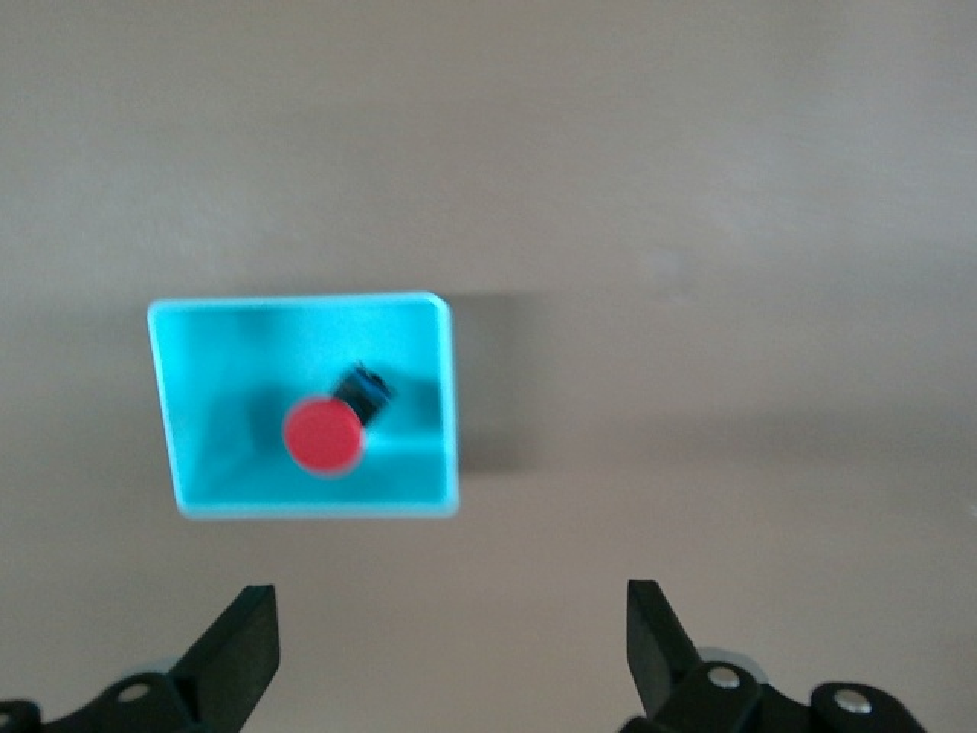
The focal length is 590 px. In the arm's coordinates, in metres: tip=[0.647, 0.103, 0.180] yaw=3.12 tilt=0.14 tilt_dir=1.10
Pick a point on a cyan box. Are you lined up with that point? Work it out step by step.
Cyan box: at (235, 359)
Going straight down, the gripper lands at: (495, 409)
Error right in the image: about -0.150 m
Error up in the image: about 0.034 m
Image right, in the arm's axes = (cos(yaw), sin(yaw)) = (cos(3.12), sin(3.12)) = (-1.000, 0.022)
Image up, in the arm's axes = (-sin(yaw), cos(yaw)) = (-0.022, -1.000)
Move = error right * image right + error up * image up = -0.150 * (-1.000, 0.022) + 0.034 * (-0.022, -1.000) = (0.149, -0.037) m
Goal = tip + move = (0.647, 0.103) + (0.149, -0.037) = (0.796, 0.066) m
Length of the move = sqrt(0.149^2 + (-0.037)^2) = 0.154 m
Lined up (within 0.02 m)? 0.154 >= 0.02, so no
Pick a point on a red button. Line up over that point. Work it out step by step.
Red button: at (324, 431)
Going straight down, the gripper lands at: (495, 409)
Error right in the image: about -0.075 m
Error up in the image: about 0.011 m (as if seen from straight overhead; perspective puts the point's pixel below the landing spot)
Image right, in the arm's axes = (cos(yaw), sin(yaw)) = (cos(3.12), sin(3.12)) = (-1.000, 0.022)
Image up, in the arm's axes = (-sin(yaw), cos(yaw)) = (-0.022, -1.000)
Move = error right * image right + error up * image up = -0.075 * (-1.000, 0.022) + 0.011 * (-0.022, -1.000) = (0.075, -0.013) m
Goal = tip + move = (0.647, 0.103) + (0.075, -0.013) = (0.722, 0.090) m
Length of the move = sqrt(0.075^2 + (-0.013)^2) = 0.076 m
Lined up before the move (within 0.02 m)? 0.076 >= 0.02, so no
